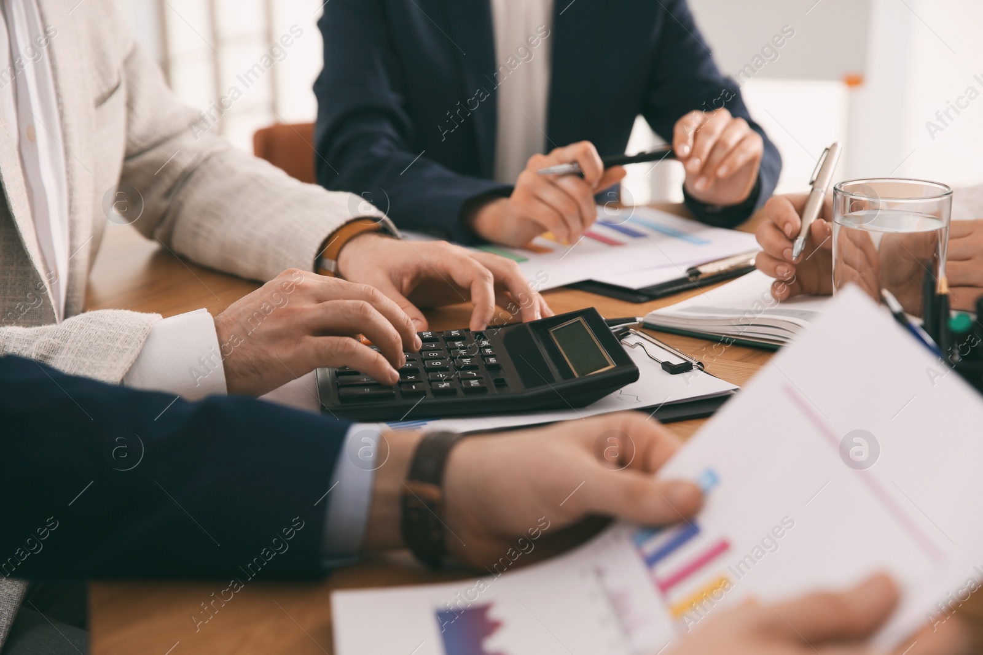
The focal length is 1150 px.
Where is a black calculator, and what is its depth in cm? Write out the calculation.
Position in the image: (491, 372)
Endpoints: (319, 396), (623, 352)
Size in pixels = sqrt((623 - 319)**2 + (396 - 352)**2) = 307 px
True size ~ 19.6 cm
Distance from the camera = focal length * true size / size in pixels = 1150 * 19.6 / 307 = 73.4 cm
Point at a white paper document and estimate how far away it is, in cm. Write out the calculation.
Position in the image: (619, 399)
Endpoints: (378, 426), (735, 385)
Size in pixels = sqrt((735 - 378)**2 + (426 - 385)**2) = 359 px
True size ~ 23.0 cm
Distance from the camera = focal length * true size / size in pixels = 1150 * 23.0 / 359 = 73.7 cm
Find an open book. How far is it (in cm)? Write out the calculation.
Position in the image: (741, 314)
Endpoints: (645, 318), (822, 310)
Size in pixels = sqrt((822 - 645)**2 + (318 - 310)**2) = 177 px
True size ~ 13.2 cm
Distance from the camera = focal length * true size / size in pixels = 1150 * 13.2 / 177 = 85.8 cm
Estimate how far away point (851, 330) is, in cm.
51.8
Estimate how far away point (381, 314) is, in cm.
74.8
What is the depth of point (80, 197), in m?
0.99
